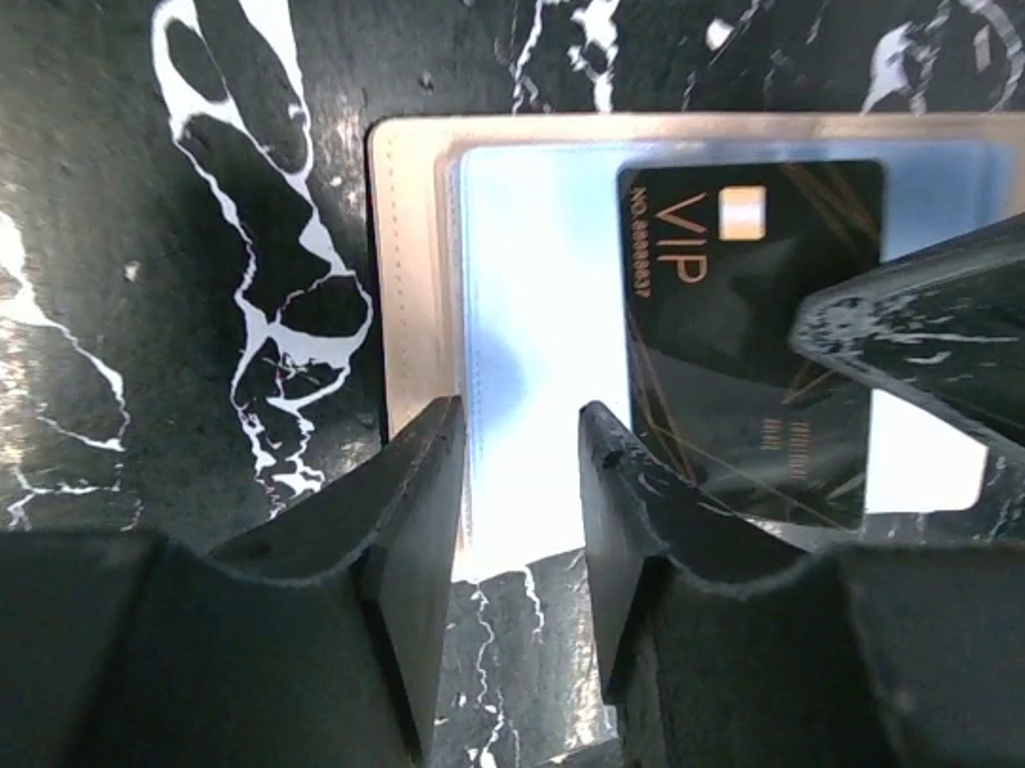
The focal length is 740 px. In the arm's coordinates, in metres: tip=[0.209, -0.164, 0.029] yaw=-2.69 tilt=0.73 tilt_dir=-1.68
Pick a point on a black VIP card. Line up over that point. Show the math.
Black VIP card: pixel (728, 245)
Spot straight below the gripper: (485, 388)
Error right in the picture ≈ 0.052 m
Error up in the picture ≈ 0.030 m
Picture right, in the arm's axes = (cos(yaw), sin(yaw)) = (cos(-2.69), sin(-2.69)) = (-0.900, -0.436)
Picture up, in the arm's axes = (-sin(yaw), cos(yaw)) = (0.436, -0.900)
Move = error right * picture right + error up * picture up = 0.052 * (-0.900, -0.436) + 0.030 * (0.436, -0.900) = (-0.034, -0.050) m
Goal = tip + move = (0.209, -0.164) + (-0.034, -0.050) = (0.175, -0.214) m
Distance to move = sqrt((-0.034)^2 + (-0.050)^2) = 0.060 m
Already lined up (within 0.02 m)? 0.060 >= 0.02, so no
